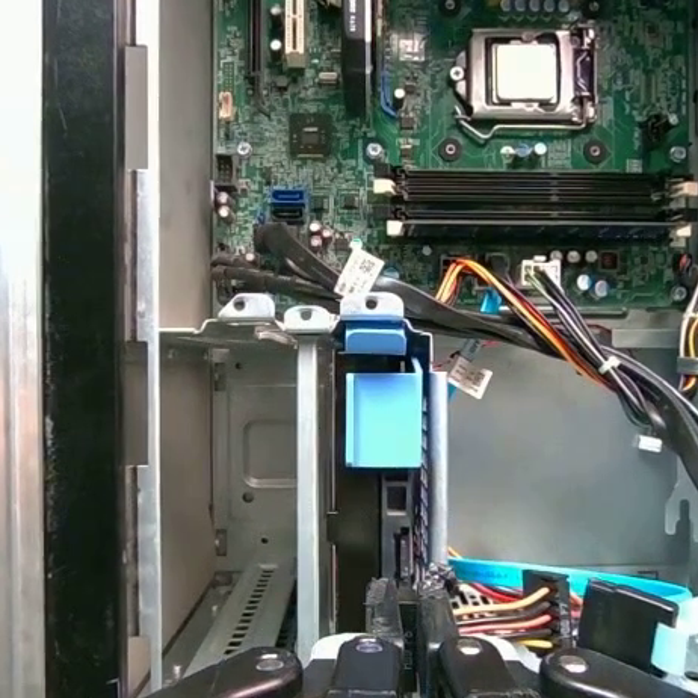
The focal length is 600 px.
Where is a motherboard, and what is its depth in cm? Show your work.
Pixel: (511, 135)
Edges: (215, 157), (686, 157)
Apparent size = 686 - 215 = 471 px
True size ≈ 24.1 cm
Depth = focal length · true size / apparent size = 600 · 24.1 / 471 = 30.7 cm
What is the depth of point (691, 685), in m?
0.220
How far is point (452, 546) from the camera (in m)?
0.328
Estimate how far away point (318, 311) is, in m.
0.165
